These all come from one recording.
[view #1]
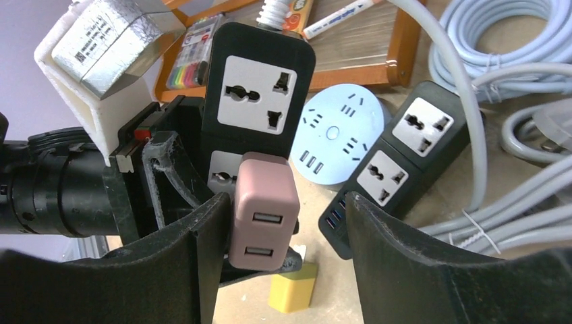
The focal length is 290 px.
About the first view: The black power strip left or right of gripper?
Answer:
right
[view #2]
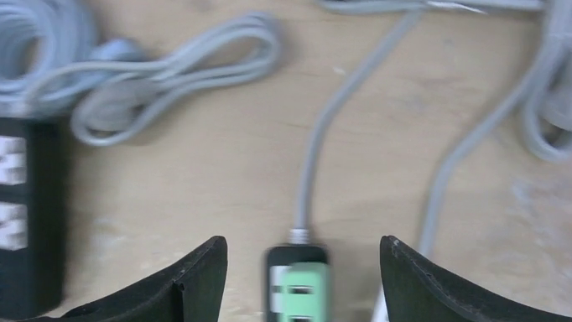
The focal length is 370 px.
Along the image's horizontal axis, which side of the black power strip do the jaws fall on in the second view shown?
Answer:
right
